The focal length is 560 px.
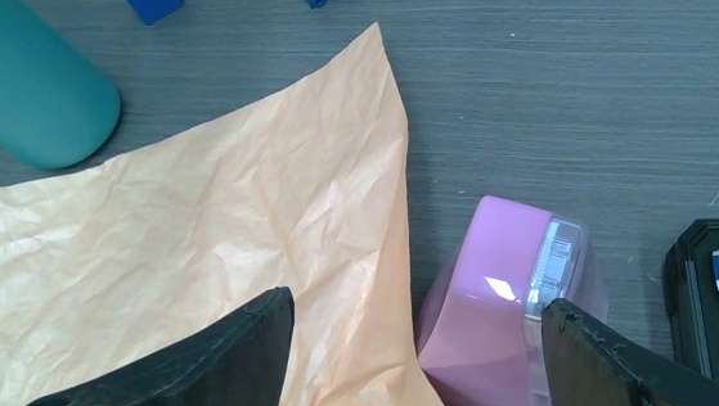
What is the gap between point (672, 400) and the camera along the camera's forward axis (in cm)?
7.2

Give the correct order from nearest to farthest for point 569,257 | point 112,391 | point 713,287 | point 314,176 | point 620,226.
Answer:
1. point 112,391
2. point 569,257
3. point 713,287
4. point 620,226
5. point 314,176

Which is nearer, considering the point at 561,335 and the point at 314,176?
the point at 561,335

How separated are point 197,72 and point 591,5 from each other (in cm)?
34.0

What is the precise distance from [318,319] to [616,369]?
29.0 cm

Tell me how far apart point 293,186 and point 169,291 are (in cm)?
11.8

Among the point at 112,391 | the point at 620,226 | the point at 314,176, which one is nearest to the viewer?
the point at 112,391

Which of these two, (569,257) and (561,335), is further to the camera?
(569,257)

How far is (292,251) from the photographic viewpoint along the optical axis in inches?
15.82

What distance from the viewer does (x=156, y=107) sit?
50.7 centimetres

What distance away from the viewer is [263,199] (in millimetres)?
431

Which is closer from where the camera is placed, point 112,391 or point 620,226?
point 112,391

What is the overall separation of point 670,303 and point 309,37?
0.360m

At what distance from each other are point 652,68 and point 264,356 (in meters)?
0.399

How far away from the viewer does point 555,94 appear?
421mm

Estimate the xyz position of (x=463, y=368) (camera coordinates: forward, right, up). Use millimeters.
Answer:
(229, 44, -70)

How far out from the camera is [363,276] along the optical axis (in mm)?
362

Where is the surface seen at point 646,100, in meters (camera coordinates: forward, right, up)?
(0.400, 0.215, 0.077)

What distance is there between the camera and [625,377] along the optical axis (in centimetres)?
8.4

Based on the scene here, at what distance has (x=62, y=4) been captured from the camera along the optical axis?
0.595 metres

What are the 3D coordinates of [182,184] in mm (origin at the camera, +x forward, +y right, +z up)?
(462, -139, 14)

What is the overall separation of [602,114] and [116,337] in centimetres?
39.0

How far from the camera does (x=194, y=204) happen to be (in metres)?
0.451
